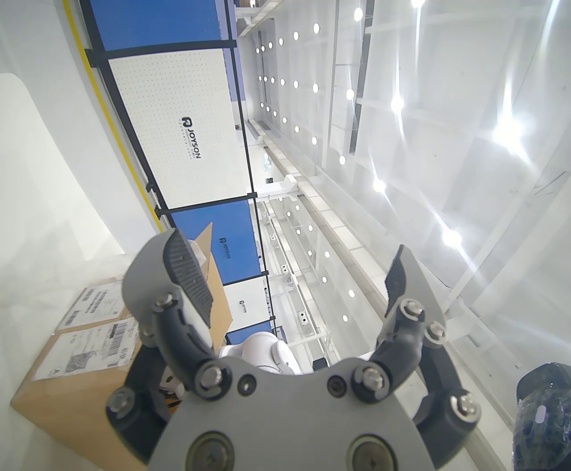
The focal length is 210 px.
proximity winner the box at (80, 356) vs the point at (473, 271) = the box at (80, 356)
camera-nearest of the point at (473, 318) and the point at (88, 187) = the point at (88, 187)
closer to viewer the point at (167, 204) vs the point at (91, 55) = the point at (91, 55)
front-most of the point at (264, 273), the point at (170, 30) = the point at (170, 30)
